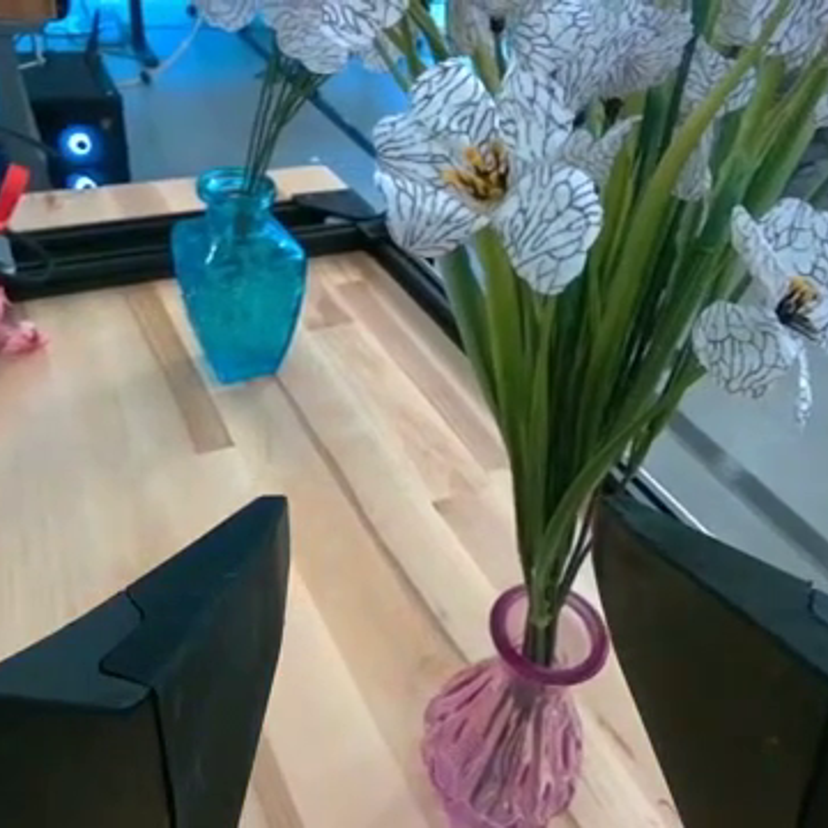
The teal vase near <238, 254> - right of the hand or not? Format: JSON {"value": false}
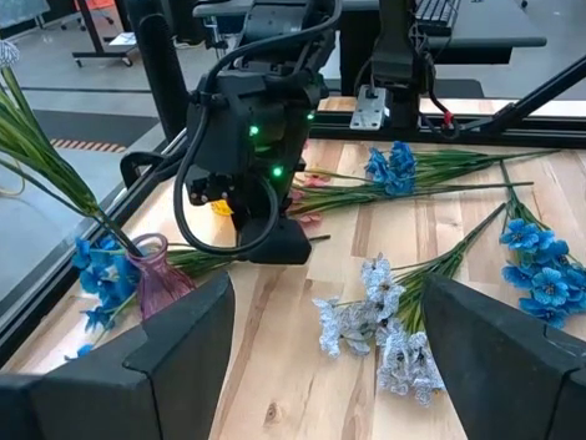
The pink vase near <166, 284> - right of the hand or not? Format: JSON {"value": false}
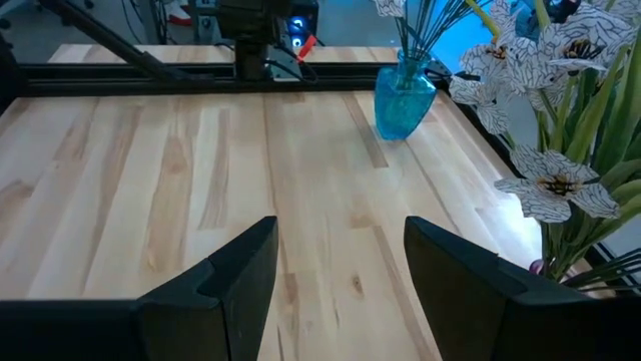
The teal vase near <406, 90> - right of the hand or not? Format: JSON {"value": true}
